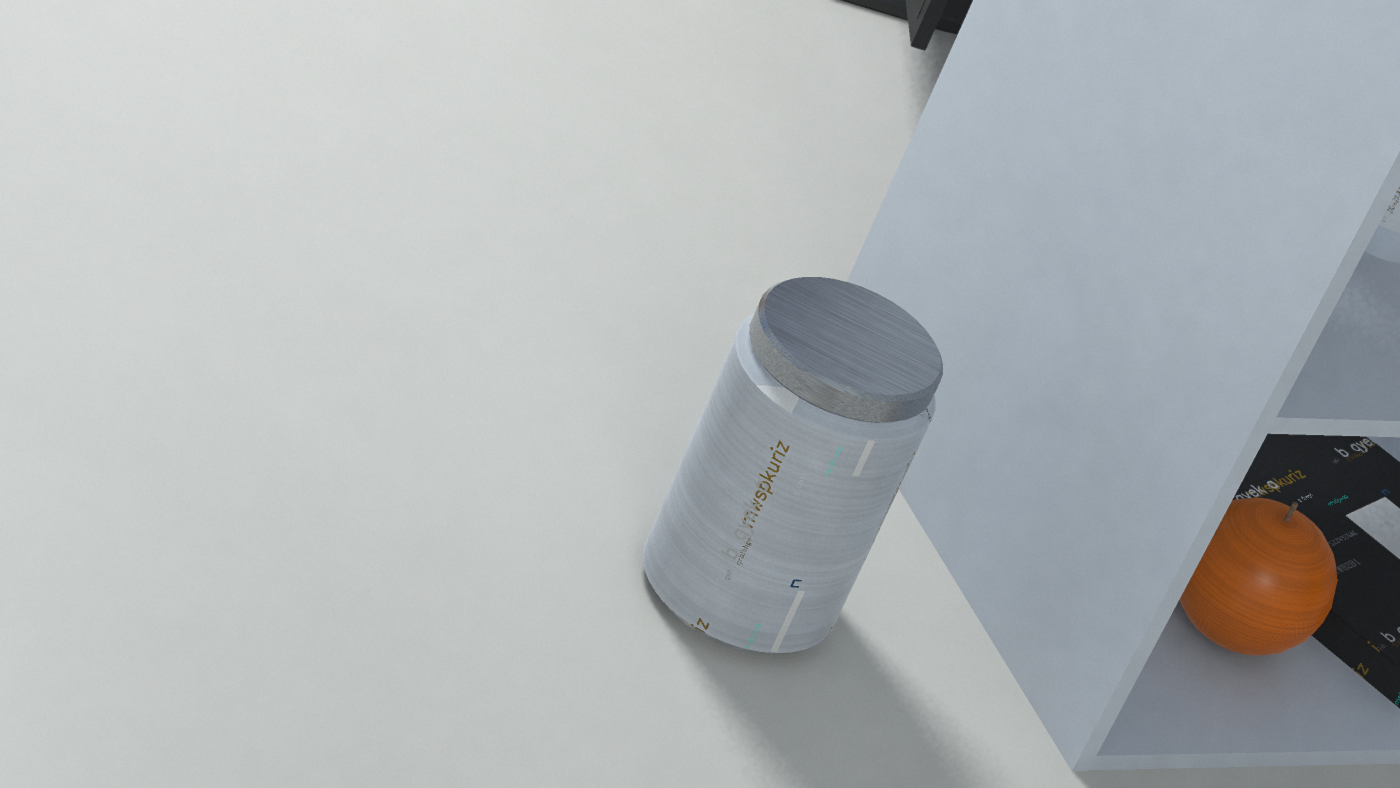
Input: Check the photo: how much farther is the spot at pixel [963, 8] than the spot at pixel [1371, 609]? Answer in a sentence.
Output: The spot at pixel [963, 8] is farther by 0.37 meters.
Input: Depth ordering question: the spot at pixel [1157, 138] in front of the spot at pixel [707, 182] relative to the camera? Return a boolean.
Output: True
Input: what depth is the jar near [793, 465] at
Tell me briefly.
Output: Roughly 1.74 meters.
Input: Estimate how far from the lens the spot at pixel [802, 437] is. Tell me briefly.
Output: Looks like 1.73 meters.
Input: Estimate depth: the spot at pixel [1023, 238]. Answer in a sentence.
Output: Its depth is about 1.86 meters.
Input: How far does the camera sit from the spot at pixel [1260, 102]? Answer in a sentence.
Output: It's 1.71 meters away.
